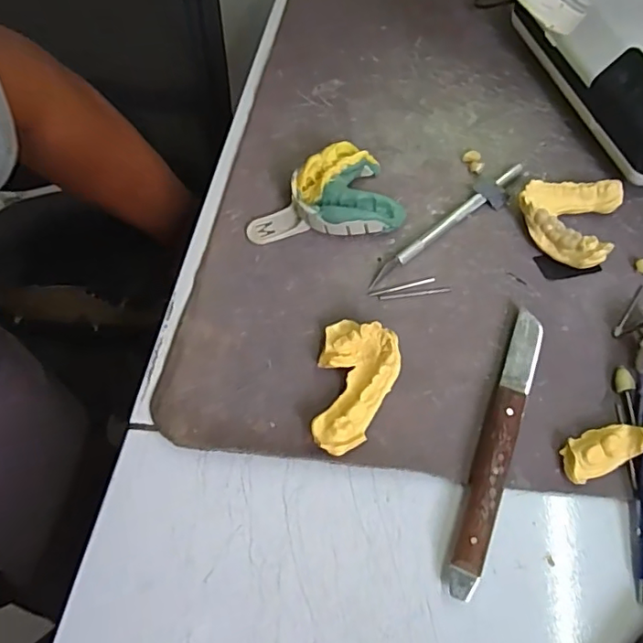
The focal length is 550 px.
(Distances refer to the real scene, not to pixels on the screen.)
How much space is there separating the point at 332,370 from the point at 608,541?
0.541ft

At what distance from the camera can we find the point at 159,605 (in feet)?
0.92

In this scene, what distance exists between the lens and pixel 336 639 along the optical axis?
0.26 m

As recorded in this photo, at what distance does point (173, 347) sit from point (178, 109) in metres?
0.53

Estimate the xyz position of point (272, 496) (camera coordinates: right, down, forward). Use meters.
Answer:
(-0.023, 0.088, 0.295)

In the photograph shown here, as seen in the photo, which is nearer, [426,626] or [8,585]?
[426,626]

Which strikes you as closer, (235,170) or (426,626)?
(426,626)

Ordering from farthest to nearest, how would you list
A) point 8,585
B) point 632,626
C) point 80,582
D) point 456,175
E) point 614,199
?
1. point 8,585
2. point 456,175
3. point 614,199
4. point 80,582
5. point 632,626

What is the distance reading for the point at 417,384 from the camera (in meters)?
0.30

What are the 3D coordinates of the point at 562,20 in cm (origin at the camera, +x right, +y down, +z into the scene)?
(13.2, -16.6, 27.1)

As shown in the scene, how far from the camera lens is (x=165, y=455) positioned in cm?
31.3

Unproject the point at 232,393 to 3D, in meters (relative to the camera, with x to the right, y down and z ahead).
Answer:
(-0.046, 0.038, 0.319)

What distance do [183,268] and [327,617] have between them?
0.22m

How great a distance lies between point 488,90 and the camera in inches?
15.93

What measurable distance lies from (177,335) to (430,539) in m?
0.18

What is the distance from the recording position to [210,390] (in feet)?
1.05

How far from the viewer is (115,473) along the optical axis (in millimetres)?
312

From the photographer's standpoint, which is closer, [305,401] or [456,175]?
[305,401]

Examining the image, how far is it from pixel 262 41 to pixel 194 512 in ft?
1.23

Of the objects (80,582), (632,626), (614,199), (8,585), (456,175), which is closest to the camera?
(632,626)

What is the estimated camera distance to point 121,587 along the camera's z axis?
0.946ft

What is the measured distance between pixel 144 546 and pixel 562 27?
351mm

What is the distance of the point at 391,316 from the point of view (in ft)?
1.08
